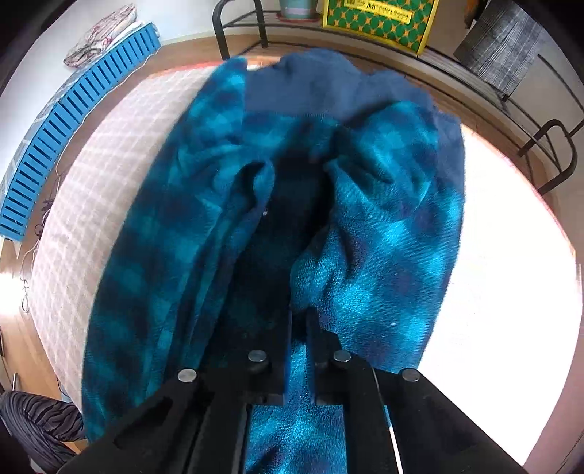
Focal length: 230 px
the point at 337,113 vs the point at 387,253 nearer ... the point at 387,253
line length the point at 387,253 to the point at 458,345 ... 12.8 cm
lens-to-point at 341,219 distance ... 15.5 cm
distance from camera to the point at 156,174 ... 18.2 cm
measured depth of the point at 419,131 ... 18.1 cm
